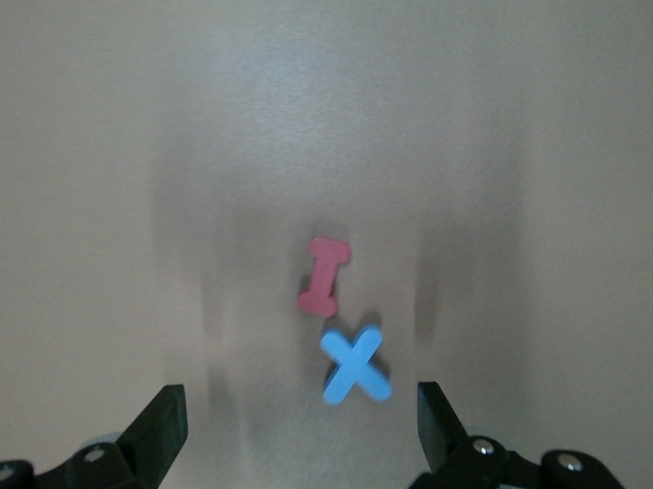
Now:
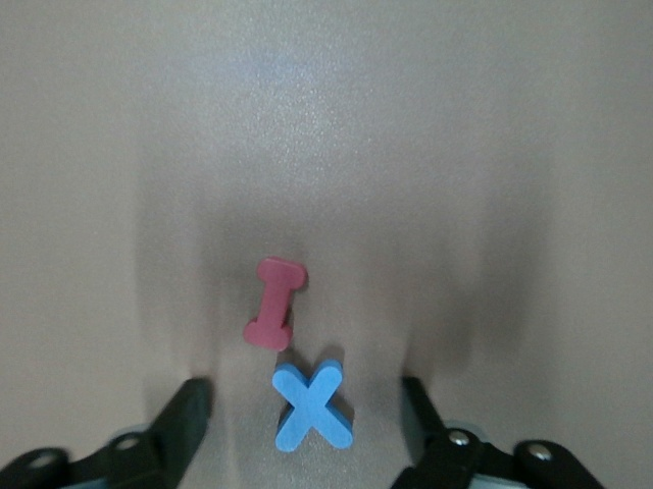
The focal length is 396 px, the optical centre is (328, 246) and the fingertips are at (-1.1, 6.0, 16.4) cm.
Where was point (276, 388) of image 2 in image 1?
[323, 350]
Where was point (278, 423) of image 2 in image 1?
[324, 380]
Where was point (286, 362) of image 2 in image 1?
[332, 327]
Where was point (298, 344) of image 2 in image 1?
[342, 311]
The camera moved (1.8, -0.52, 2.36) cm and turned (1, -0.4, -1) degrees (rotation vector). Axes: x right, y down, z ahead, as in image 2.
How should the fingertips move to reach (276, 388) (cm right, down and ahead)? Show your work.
Match in image 1: (323, 350)
Lens distortion: small
Without the rotation = (323, 350) rotated by (-1, 0.4, 1) degrees = (324, 357)
Disparity in x = 324 - 276 = 48 px
Pixels from centre = 324 - 328 = -4 px
Depth = (focal length · move right - pixels from centre · move ahead) / disparity = (396 · 1.8 - (-4) · 2.36) / 48 = (712.8 - (-9.44)) / 48 = 722.24 / 48 = 15.0 cm
Right of the camera = (x - centre x) · depth / focal length = (276 - 328) · 15.0 / 396 = -2.0 cm
Down from the camera = (y - centre y) · depth / focal length = (388 - 246) · 15.0 / 396 = 5.4 cm
From the fingertips = (right, down, depth) - fingertips = (-2.0, 5.4, 15.0) - (-1.1, 6.0, 16.4) = (-0.9, -0.6, -1.4) cm
Between the fingers? yes
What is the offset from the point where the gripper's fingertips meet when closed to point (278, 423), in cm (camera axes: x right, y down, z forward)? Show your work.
Match in image 1: (324, 380)
Lens distortion: small
Without the rotation = (324, 380) rotated by (-1, 0.4, 1) degrees = (324, 388)
Disparity in x = 324 - 278 = 46 px
Pixels from centre = 324 - 328 = -4 px
Depth = (focal length · move right - pixels from centre · move ahead) / disparity = (396 · 1.8 - (-4) · 2.36) / 46 = (712.8 - (-9.44)) / 46 = 722.24 / 46 = 15.7 cm
Right of the camera = (x - centre x) · depth / focal length = (278 - 328) · 15.7 / 396 = -2.0 cm
Down from the camera = (y - centre y) · depth / focal length = (423 - 246) · 15.7 / 396 = 7.0 cm
From the fingertips = (right, down, depth) - fingertips = (-2.0, 7.0, 15.7) - (-1.1, 6.0, 16.4) = (-0.9, 1.0, -0.7) cm
Between the fingers? maybe
